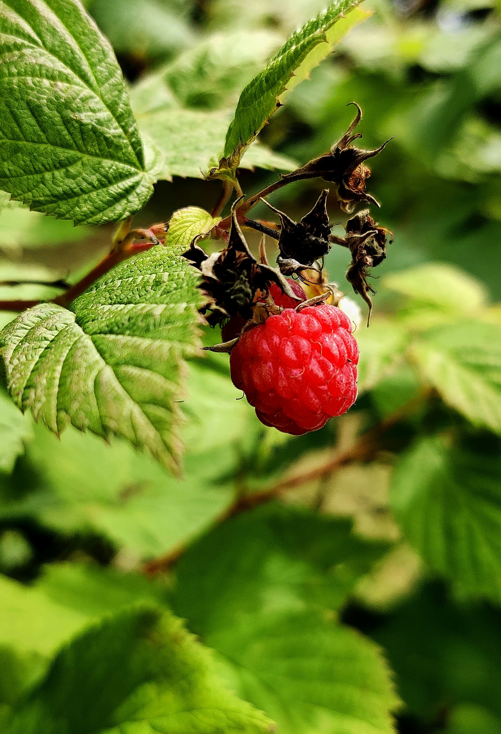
The distance between the lens and the red raspberry at 298,368 is ten centimetres.
